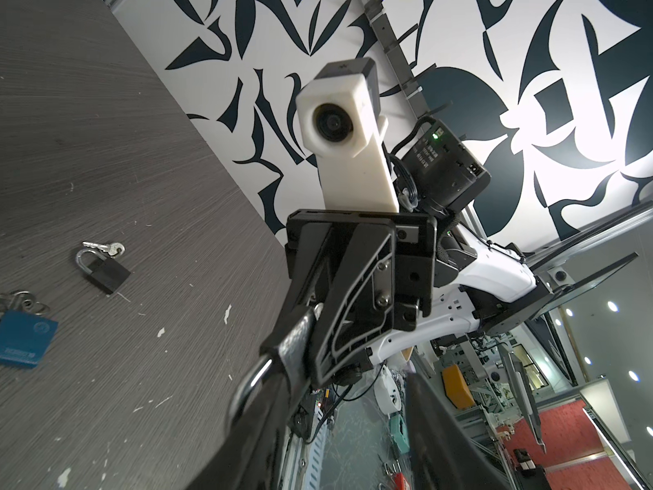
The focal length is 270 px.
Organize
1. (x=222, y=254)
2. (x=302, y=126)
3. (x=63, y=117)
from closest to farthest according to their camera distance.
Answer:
(x=302, y=126), (x=63, y=117), (x=222, y=254)

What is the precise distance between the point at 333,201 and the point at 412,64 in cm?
55.3

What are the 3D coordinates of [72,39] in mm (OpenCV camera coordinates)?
(-390, -295, 435)

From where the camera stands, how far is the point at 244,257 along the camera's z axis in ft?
1.843

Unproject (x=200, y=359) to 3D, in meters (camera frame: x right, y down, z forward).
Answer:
(-0.167, 0.142, 0.382)

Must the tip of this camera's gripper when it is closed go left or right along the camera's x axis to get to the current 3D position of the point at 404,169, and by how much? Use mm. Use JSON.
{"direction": "right", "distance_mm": 60}

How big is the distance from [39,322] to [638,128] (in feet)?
3.435

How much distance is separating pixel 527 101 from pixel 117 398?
839mm

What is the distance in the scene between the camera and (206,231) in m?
0.501

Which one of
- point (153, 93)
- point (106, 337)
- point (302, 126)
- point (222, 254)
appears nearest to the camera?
point (302, 126)

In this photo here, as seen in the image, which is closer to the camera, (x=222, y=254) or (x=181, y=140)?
(x=222, y=254)

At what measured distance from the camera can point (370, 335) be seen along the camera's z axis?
0.525ft

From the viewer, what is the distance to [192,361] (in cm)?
37.1

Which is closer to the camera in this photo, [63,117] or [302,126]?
[302,126]

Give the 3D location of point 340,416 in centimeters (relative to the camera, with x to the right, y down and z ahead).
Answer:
(3.1, 33.5, 58.7)

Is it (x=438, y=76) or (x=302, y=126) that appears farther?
(x=438, y=76)

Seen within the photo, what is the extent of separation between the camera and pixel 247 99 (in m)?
0.647

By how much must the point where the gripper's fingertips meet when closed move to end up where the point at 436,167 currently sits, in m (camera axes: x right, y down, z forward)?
(0.082, -0.104, 0.112)

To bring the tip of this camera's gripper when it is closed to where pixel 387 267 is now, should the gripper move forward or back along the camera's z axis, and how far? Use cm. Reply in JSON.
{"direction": "forward", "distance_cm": 6.1}

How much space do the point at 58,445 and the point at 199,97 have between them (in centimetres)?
64.0

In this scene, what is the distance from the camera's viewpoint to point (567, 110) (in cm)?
57.0

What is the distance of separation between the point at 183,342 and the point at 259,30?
0.595m

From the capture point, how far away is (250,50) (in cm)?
60.5

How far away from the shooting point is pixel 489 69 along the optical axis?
0.559 m

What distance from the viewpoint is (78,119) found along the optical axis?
0.385 metres

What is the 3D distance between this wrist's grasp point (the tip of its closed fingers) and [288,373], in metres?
0.019

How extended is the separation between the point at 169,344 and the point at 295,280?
0.962 ft
